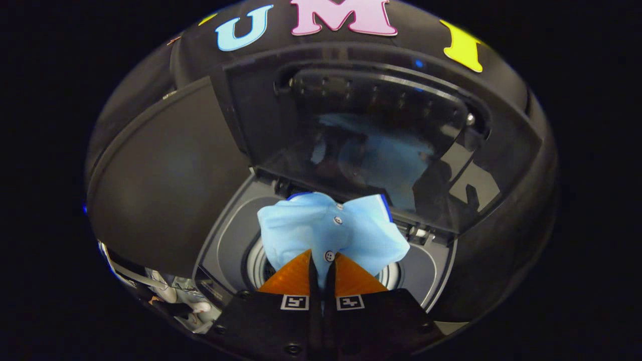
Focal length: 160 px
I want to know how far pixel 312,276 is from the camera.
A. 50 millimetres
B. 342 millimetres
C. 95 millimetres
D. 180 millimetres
C.
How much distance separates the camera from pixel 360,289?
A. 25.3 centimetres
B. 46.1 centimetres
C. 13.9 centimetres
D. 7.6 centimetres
D.
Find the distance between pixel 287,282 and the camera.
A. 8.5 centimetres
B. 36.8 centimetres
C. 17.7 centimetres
A.
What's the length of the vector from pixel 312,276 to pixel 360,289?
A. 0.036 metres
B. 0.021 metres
A.
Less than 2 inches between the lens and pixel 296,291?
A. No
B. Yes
A.
